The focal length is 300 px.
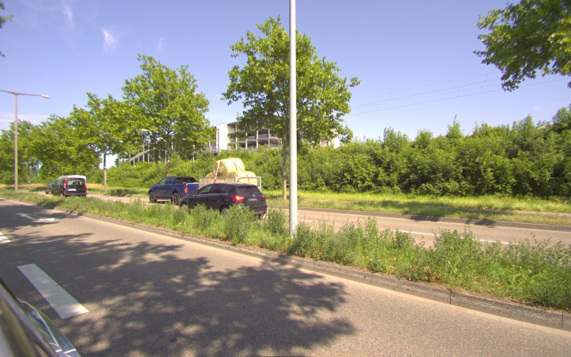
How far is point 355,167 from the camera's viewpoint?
89.6 feet

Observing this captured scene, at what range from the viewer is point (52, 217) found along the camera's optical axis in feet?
42.2

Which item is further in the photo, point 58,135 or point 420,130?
point 58,135

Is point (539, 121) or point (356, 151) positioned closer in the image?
point (539, 121)

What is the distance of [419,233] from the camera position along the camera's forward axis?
852 centimetres

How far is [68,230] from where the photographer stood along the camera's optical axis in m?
9.15

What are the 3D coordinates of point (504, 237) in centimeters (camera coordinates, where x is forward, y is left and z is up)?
(767, -577, -150)

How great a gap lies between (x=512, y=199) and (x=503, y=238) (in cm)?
1441

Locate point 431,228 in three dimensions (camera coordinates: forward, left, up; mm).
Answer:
(9191, -4666, -1545)

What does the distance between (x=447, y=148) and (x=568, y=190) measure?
391 inches

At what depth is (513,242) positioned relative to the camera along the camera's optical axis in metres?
7.13

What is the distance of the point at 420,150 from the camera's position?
1116 inches

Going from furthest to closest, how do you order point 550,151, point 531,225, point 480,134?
1. point 480,134
2. point 550,151
3. point 531,225

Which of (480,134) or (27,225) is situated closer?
(27,225)

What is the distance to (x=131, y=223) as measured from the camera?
9359 mm

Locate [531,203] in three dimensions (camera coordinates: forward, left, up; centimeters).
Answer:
(1574, -1327, -136)

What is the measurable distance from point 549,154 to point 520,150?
6.41 feet

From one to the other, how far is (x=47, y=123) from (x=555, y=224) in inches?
2399

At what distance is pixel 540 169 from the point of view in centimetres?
1846

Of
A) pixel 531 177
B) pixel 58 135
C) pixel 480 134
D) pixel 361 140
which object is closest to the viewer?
pixel 531 177

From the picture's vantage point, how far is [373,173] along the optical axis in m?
27.2

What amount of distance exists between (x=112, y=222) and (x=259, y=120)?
11881 mm

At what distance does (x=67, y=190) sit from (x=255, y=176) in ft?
60.0
